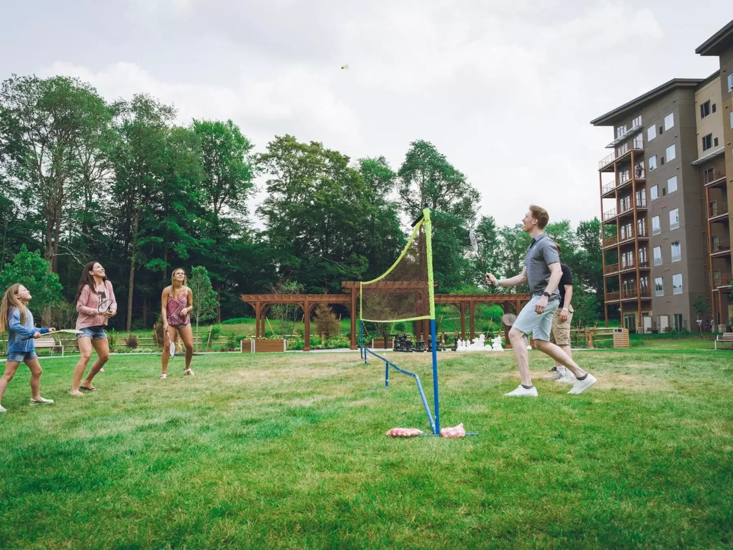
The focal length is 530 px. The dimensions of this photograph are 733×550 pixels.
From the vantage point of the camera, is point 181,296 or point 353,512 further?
point 181,296

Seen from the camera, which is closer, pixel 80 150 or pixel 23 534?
pixel 23 534

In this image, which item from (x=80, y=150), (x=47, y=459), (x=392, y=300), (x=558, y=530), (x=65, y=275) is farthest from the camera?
(x=65, y=275)

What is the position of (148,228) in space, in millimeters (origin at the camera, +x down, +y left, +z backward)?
(-4069, 18954, -45932)

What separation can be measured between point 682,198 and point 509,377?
131ft

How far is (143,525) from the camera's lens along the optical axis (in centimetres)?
274

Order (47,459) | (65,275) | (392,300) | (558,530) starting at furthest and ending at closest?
(65,275) → (392,300) → (47,459) → (558,530)

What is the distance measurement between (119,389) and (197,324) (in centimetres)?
2037

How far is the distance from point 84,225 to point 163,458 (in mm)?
50185

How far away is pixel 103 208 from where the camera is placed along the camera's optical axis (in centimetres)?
4814

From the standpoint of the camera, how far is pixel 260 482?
11.1 ft

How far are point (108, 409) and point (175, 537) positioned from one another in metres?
4.57

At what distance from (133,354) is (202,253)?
2614 cm

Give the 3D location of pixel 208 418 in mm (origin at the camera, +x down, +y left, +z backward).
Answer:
(1564, 1727, -5782)

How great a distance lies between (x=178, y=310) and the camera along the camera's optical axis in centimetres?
1042

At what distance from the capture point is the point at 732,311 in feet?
113

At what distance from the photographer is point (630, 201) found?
4764cm

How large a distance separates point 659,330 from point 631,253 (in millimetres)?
8250

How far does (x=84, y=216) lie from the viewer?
43.5 m

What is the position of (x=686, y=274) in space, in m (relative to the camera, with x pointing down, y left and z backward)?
(-0.03, -24.61, -40.96)

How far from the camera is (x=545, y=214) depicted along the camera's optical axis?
6.89 metres

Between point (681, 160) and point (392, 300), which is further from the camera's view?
point (681, 160)

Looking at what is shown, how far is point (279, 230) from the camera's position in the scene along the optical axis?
158 ft
